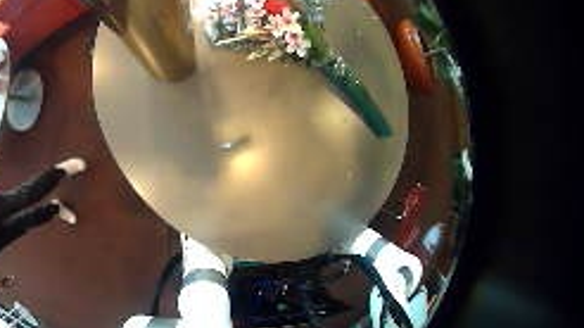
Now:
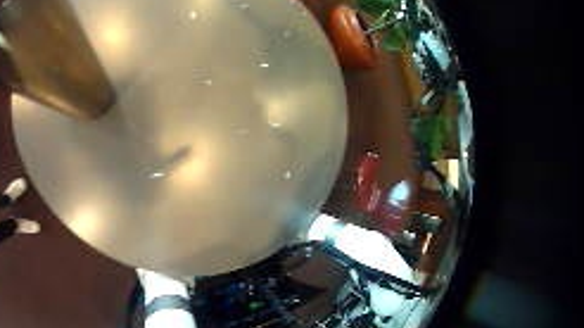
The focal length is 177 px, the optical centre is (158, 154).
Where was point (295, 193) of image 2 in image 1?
[349, 199]
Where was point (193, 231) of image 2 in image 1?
[245, 212]
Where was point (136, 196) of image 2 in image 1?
[199, 164]
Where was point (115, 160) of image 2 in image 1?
[185, 126]
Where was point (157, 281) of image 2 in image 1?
[197, 254]
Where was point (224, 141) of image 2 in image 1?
[293, 127]
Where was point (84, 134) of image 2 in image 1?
[160, 97]
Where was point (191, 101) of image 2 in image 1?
[267, 82]
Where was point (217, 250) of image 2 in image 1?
[263, 237]
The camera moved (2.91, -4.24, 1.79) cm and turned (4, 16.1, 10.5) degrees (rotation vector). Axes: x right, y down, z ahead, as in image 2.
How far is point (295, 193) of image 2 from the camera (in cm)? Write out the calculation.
In image 1: (349, 199)
Lens distortion: too large to triangulate
Depth ≈ 35.0 cm
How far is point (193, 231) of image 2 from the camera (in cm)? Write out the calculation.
In image 1: (245, 212)
Lens distortion: too large to triangulate
Depth ≈ 33.9 cm
